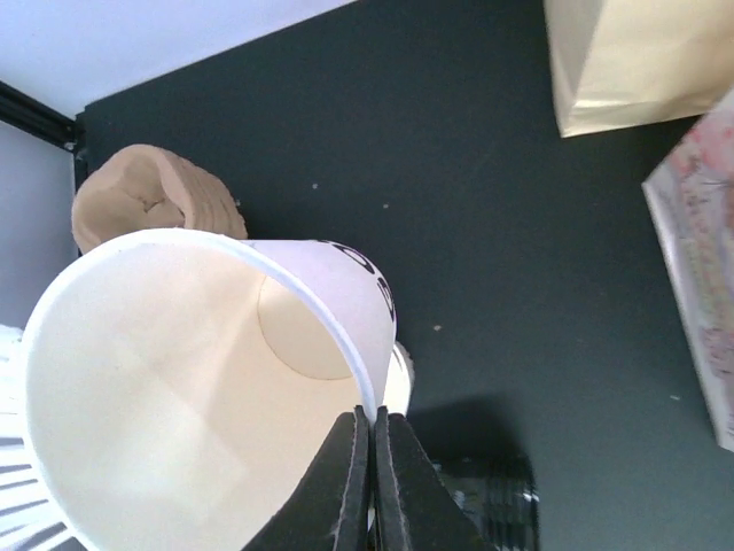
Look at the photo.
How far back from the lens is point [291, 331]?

7.4 inches.

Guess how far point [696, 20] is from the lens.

9.8 inches.

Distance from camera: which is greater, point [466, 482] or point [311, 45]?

Point [311, 45].

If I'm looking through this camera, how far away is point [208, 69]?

19.8 inches.

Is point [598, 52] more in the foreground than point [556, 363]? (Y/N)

Y.

